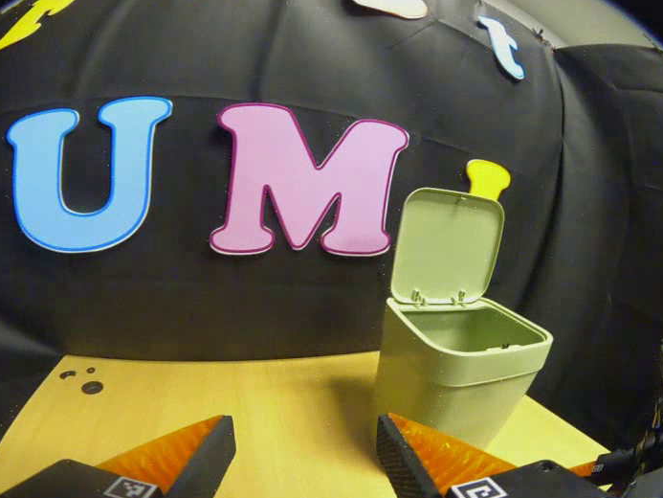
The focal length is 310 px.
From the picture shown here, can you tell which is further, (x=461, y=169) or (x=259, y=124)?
(x=461, y=169)

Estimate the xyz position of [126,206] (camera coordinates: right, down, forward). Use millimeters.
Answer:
(-337, -92, 425)

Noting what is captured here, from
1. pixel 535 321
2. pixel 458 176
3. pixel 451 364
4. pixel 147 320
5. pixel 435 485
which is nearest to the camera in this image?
pixel 435 485

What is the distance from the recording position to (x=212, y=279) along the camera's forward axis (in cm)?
53.9

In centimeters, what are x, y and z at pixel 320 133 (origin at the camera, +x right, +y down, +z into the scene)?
(-1.6, -23.2, 50.7)

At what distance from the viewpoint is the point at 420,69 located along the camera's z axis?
0.527 m

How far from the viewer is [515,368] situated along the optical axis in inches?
11.48

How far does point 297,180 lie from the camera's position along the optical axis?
1.708 ft

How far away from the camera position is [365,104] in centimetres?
51.6

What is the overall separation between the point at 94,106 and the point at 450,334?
77.3 centimetres

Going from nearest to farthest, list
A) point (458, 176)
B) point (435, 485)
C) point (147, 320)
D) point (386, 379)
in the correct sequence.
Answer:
point (435, 485)
point (386, 379)
point (147, 320)
point (458, 176)

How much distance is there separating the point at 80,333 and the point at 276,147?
61.0 cm

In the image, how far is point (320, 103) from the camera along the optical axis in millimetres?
488

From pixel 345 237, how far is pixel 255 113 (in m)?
0.308

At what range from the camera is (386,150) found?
55.5cm

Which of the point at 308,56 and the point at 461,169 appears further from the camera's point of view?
the point at 461,169

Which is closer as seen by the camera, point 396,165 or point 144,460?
point 144,460

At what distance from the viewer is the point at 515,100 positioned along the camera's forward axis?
1.964 ft

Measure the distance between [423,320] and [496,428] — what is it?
0.774 ft

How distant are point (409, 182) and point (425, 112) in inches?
6.84

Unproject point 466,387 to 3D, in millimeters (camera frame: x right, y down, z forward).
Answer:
(156, 168, 286)

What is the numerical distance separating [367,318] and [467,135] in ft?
1.712

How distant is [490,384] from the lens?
0.293 metres
